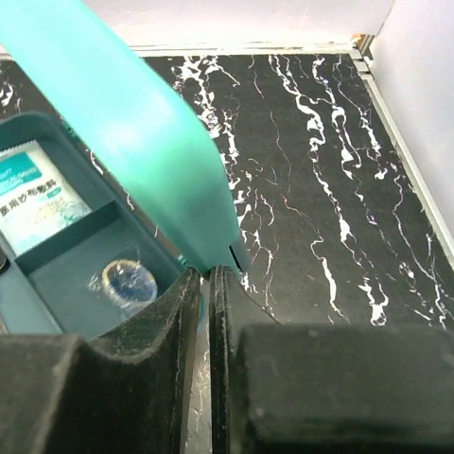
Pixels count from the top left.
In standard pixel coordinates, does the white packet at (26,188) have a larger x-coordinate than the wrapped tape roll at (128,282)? no
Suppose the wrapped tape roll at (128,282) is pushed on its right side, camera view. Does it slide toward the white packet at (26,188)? yes
